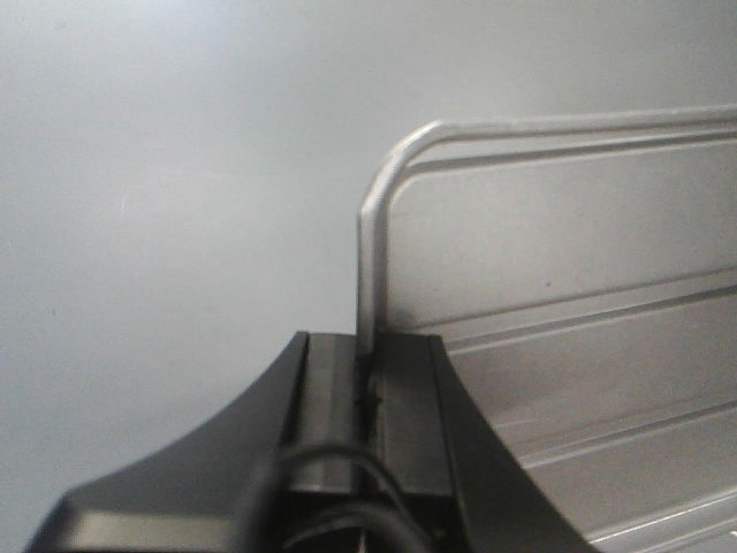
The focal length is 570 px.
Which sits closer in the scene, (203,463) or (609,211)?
(203,463)

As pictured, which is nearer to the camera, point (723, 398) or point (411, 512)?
point (411, 512)

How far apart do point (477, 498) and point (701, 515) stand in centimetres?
16.2

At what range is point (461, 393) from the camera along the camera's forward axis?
0.10 metres

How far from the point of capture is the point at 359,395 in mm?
103

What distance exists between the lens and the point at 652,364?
16.8cm

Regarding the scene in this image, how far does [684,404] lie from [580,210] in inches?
2.97

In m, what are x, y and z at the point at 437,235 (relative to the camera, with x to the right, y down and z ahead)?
(0.019, -0.004, 0.134)

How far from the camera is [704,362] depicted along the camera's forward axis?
17.4 centimetres

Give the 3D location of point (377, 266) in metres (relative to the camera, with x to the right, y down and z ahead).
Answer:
(0.005, 0.004, 0.130)

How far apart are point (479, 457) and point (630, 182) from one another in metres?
0.10

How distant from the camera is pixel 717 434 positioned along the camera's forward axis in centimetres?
18.0

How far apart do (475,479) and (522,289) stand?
0.256ft

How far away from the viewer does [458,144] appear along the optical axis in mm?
128

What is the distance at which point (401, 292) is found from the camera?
133mm

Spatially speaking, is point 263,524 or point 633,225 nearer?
point 263,524

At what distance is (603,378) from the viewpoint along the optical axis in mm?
163

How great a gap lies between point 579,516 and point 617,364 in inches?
2.06

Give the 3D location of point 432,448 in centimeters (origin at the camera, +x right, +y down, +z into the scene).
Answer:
(1.1, 2.9, 8.2)

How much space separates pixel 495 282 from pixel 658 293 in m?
0.05

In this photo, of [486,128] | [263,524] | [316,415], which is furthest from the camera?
[486,128]

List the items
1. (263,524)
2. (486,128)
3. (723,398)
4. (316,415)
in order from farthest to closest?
(723,398) → (486,128) → (316,415) → (263,524)

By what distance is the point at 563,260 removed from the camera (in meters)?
0.15
